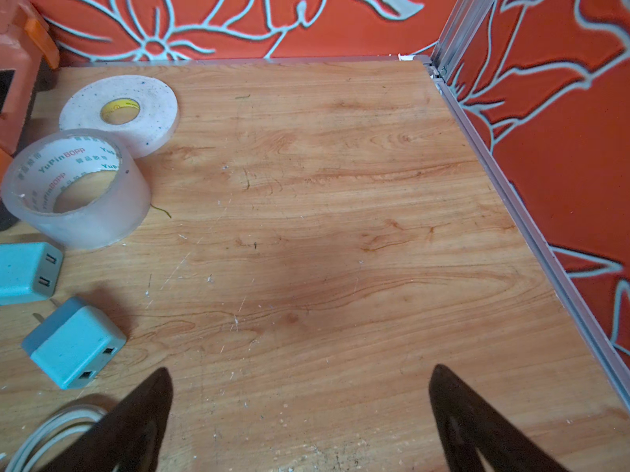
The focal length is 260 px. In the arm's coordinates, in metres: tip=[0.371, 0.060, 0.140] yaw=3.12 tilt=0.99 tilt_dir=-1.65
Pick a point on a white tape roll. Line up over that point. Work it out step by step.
White tape roll: at (120, 113)
Where the gripper would land: (289, 388)
Gap right in the picture ≈ -0.210 m
Gap up in the picture ≈ 0.265 m
Picture right, in the arm's axes = (cos(yaw), sin(yaw)) = (cos(3.12), sin(3.12)) = (-1.000, 0.022)
Picture up, in the arm's axes = (-sin(yaw), cos(yaw)) = (-0.022, -1.000)
Move = gap right * picture right + gap up * picture up = -0.210 * (-1.000, 0.022) + 0.265 * (-0.022, -1.000) = (0.204, -0.270) m
Target = tip + move = (0.371, 0.060) + (0.204, -0.270) = (0.575, -0.210) m
Distance to move = sqrt(0.204^2 + (-0.270)^2) = 0.338 m
Lined up before moving (within 0.02 m)? 0.338 >= 0.02, so no
